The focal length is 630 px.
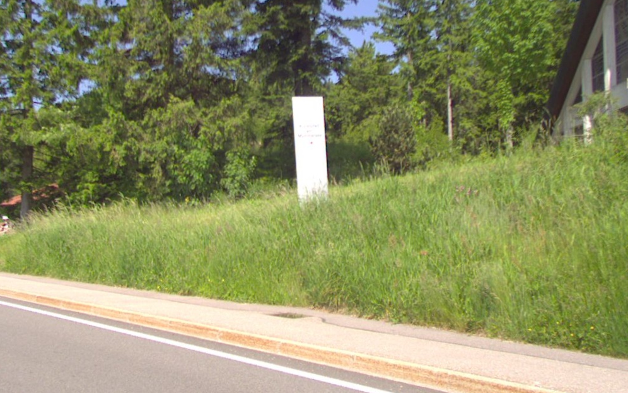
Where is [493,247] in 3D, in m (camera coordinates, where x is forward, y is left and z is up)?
(9.00, -2.41, -0.68)

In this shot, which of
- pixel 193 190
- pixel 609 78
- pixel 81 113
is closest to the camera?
pixel 193 190

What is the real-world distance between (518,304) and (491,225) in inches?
68.8

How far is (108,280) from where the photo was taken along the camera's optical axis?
44.4 ft

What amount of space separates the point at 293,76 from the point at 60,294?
1663 cm

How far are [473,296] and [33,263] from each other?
12.1 meters

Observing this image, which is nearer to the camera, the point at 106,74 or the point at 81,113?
the point at 106,74

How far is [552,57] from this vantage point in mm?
29135

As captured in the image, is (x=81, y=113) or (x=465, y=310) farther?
(x=81, y=113)

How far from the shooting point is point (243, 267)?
11.4 meters

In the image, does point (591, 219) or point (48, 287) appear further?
point (48, 287)

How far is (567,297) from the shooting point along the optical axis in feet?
25.5

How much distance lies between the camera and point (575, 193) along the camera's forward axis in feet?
30.4

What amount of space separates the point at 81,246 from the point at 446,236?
9285 mm

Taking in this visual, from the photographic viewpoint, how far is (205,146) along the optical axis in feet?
77.1

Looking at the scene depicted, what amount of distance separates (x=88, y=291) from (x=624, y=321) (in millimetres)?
9070

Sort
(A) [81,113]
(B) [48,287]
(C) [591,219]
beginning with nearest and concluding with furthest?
(C) [591,219]
(B) [48,287]
(A) [81,113]

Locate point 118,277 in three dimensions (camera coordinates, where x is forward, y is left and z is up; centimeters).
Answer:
(1328, 425, -173)

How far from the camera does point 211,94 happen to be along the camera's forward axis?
26.3 m

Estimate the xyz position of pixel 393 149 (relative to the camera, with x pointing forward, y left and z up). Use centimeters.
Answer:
(2644, -318, 185)

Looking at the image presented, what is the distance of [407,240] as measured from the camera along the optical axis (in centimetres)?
990

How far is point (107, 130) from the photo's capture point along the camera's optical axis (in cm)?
2463

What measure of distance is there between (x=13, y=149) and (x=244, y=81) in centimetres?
1101
